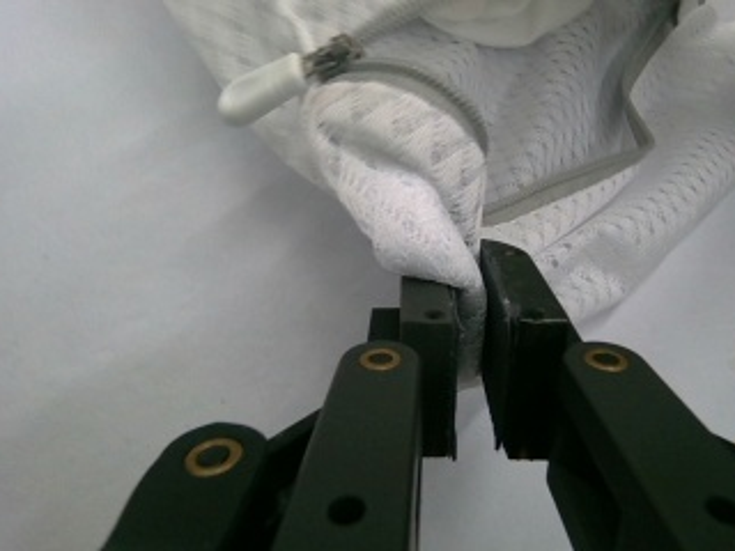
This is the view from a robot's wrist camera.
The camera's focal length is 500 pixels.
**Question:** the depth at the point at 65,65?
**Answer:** Approximately 13.1 centimetres.

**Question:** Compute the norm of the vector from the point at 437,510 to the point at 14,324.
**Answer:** Approximately 9.7 centimetres.

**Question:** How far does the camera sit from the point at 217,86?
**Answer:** Approximately 13.9 centimetres.

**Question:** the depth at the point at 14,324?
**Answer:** Approximately 10.6 centimetres.

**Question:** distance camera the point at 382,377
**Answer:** Approximately 6.8 centimetres.

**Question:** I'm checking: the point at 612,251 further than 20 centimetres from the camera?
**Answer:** No.

